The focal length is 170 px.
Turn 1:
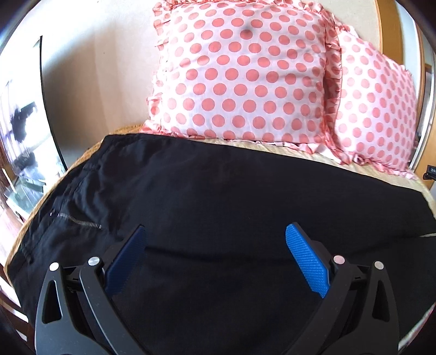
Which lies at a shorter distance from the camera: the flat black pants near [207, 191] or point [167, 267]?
point [167, 267]
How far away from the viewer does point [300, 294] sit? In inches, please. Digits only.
4.8
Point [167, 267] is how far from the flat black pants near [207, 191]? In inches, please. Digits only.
4.5
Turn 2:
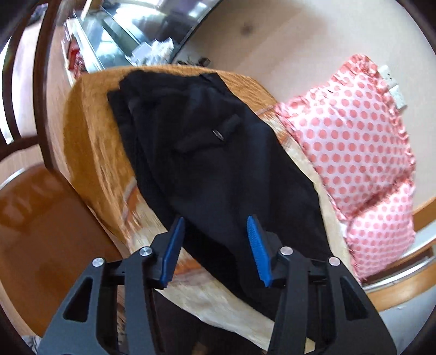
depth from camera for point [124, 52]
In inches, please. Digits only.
22.6
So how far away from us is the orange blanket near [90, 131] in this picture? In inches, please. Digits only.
5.3
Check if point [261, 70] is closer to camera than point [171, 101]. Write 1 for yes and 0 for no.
0
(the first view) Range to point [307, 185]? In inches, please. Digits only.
9.1
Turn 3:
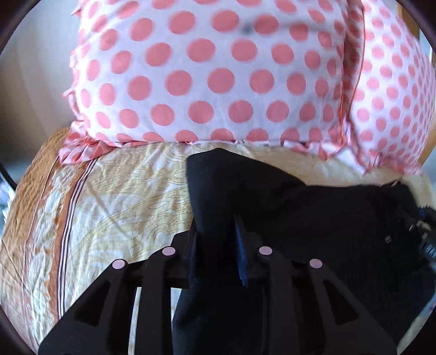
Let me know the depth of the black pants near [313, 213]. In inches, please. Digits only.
4.6
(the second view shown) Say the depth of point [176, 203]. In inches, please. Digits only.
4.9
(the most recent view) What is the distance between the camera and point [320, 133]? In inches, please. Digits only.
8.0
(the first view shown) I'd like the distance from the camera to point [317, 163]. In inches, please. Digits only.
11.2
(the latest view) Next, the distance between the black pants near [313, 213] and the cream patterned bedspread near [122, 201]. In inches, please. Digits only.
7.1
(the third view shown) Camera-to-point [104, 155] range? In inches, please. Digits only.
7.9
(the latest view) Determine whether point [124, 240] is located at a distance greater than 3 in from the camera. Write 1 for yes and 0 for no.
1
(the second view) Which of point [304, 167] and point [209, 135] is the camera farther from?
point [304, 167]
